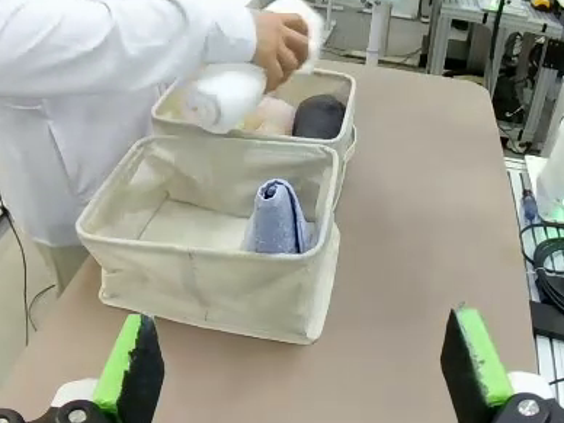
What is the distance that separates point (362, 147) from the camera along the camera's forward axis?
0.917 metres

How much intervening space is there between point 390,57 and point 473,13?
65.83 inches

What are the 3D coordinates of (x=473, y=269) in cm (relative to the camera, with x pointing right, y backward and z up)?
(26.3, -69.4, -8.2)

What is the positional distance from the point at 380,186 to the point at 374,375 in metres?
0.353

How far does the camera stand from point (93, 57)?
0.489 metres

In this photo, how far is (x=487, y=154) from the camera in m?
0.918

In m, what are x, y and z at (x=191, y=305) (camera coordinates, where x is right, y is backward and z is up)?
(-0.104, -0.593, -0.109)

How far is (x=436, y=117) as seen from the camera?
1.017m

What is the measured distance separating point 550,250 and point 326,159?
0.535 meters

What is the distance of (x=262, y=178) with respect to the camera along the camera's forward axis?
2.341ft

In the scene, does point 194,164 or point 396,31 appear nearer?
point 194,164

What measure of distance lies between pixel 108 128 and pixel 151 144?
0.277 ft

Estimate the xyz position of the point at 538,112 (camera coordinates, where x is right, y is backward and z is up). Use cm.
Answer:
(131.2, -244.4, 49.3)

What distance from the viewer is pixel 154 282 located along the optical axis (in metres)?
0.581

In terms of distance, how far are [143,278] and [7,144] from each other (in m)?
0.300

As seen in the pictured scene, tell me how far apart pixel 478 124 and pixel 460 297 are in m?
0.479

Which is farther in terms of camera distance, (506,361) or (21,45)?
(506,361)

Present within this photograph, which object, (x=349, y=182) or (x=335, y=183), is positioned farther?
(x=349, y=182)

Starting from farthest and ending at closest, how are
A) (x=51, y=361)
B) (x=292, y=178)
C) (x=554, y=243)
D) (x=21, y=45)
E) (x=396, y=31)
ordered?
1. (x=396, y=31)
2. (x=554, y=243)
3. (x=292, y=178)
4. (x=51, y=361)
5. (x=21, y=45)

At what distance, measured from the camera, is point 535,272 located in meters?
0.882

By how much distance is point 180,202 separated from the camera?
773 millimetres

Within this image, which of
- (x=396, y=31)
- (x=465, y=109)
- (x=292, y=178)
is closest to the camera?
(x=292, y=178)

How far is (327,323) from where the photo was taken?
0.621m
